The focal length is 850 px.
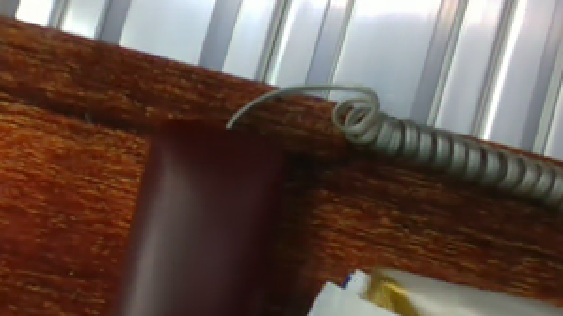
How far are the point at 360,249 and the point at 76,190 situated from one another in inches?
4.05

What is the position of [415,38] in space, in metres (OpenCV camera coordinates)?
(0.048, -0.044, 0.316)

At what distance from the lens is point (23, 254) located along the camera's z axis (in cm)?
29.5

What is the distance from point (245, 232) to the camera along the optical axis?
0.279 m

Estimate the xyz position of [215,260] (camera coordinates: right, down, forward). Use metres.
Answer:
(-0.021, 0.033, 0.276)

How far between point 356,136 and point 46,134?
0.110 m

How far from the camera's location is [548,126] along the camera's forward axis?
0.319 metres

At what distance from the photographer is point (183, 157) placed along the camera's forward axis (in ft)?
0.924

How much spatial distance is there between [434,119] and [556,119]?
0.142ft

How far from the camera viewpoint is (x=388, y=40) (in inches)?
12.42

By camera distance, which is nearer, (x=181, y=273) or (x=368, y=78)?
(x=181, y=273)

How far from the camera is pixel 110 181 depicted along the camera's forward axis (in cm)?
29.9

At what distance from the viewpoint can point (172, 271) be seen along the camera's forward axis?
0.898ft

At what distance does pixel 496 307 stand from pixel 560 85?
0.111 metres

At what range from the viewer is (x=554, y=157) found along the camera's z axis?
31.8 centimetres

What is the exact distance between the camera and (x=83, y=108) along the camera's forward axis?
300 millimetres

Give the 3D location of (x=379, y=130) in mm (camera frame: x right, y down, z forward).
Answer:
(33, -9, 296)

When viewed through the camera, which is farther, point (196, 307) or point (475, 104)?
point (475, 104)

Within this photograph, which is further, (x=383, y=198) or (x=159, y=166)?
(x=383, y=198)

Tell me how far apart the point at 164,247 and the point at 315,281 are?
5.9cm

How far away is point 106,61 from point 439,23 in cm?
12.2
